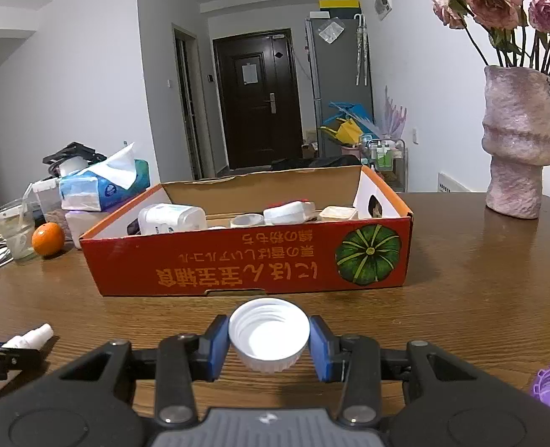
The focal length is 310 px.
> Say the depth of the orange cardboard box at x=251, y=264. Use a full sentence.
Measured from the camera, the orange cardboard box at x=251, y=264 is 27 centimeters away.
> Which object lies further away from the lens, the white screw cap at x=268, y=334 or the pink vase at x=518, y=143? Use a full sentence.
Of the two, the white screw cap at x=268, y=334 and the pink vase at x=518, y=143, the farther is the pink vase.
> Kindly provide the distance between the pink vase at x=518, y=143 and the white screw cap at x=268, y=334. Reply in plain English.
Straight-line distance, the pink vase at x=518, y=143 to the white screw cap at x=268, y=334: 46 centimeters.
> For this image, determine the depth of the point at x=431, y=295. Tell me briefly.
The camera depth at the point at x=431, y=295 is 25 centimeters.
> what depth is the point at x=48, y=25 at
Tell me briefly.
The point at x=48, y=25 sits 211 centimeters from the camera.
